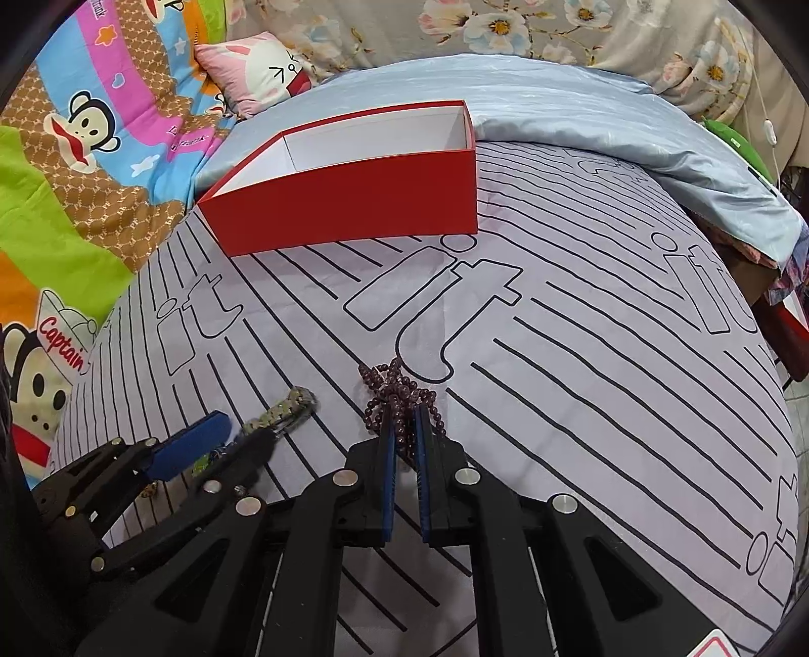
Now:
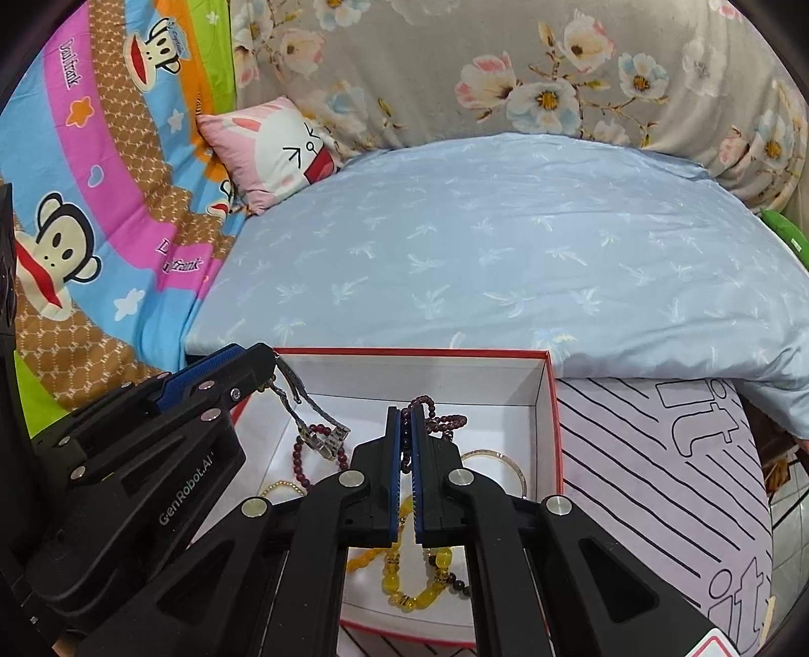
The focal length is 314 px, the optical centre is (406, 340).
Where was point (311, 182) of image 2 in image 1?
[292, 95]
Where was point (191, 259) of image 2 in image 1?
[197, 137]
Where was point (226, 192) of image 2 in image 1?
[221, 100]
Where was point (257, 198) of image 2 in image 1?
[246, 106]
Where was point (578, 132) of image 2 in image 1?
[528, 53]
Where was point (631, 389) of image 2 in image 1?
[541, 148]
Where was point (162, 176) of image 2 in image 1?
[169, 86]
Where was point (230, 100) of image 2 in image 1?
[221, 34]
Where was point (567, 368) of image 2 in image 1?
[486, 130]
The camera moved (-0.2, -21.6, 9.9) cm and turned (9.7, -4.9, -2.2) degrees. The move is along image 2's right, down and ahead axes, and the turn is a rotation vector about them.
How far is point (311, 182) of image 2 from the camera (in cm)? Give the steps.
Match in image 1: (292, 95)
Lens distortion: too large to triangulate
Depth ≈ 78.7 cm
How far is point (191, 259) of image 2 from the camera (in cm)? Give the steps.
Match in image 1: (197, 137)
Lens distortion: too large to triangulate
Depth ≈ 45.4 cm
